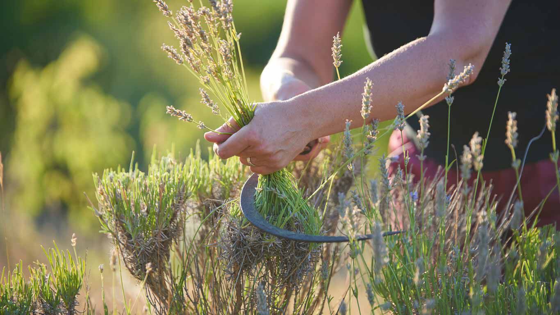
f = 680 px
Taking the curved metal blade at (281, 232) as the reference, how far behind it is point (531, 26) in depth? A rough figure will do. 37 cm
Work out how far point (321, 104) is from the camera's viewpoint. A rough figure will do. 90 cm
Report the depth value at point (138, 253). A rough figure will do. 96 cm
